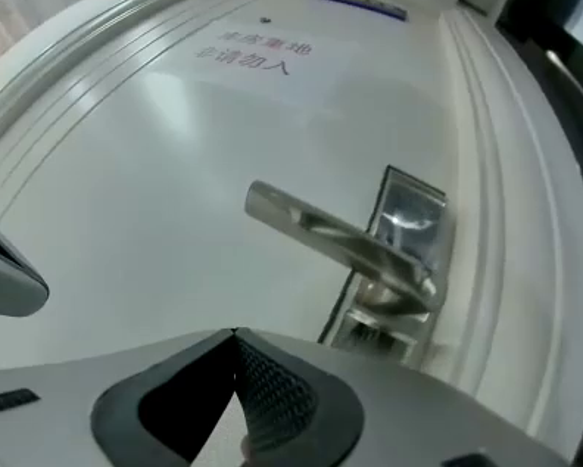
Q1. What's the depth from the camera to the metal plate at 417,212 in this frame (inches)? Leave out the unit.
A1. 7.6

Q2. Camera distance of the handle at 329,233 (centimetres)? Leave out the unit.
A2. 11.8

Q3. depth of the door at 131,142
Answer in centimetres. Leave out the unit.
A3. 20.9

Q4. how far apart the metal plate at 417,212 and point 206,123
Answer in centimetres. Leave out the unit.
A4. 23.6

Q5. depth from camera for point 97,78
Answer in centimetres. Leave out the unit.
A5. 26.7

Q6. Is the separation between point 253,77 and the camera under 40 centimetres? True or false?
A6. True.

